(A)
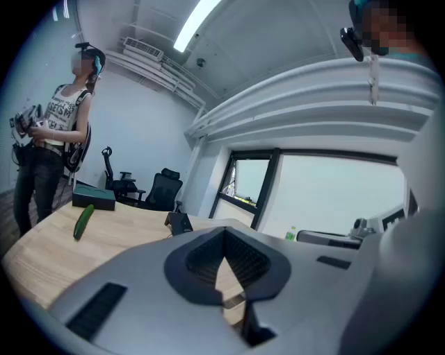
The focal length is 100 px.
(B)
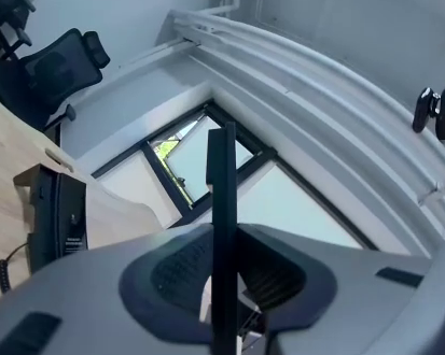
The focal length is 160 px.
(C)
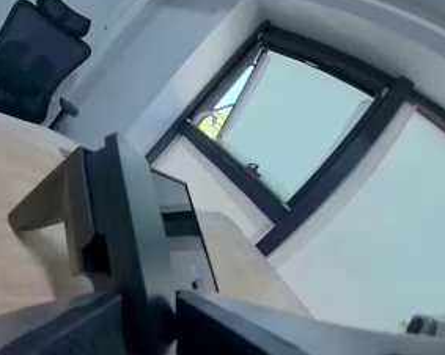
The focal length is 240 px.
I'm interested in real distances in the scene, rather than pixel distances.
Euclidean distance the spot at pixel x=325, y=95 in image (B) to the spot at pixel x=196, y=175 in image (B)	1.27 m
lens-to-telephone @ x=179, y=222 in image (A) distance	0.50 m
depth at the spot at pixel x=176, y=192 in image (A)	1.68 m
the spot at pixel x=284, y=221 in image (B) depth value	1.21 m
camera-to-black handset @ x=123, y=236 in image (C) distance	0.10 m
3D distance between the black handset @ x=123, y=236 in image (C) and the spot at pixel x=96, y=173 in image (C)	0.04 m
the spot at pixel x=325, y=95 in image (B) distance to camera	0.83 m
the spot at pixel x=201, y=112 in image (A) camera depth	2.08 m
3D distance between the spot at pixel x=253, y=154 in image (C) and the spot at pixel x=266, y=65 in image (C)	0.59 m
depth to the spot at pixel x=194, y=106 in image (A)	2.38 m
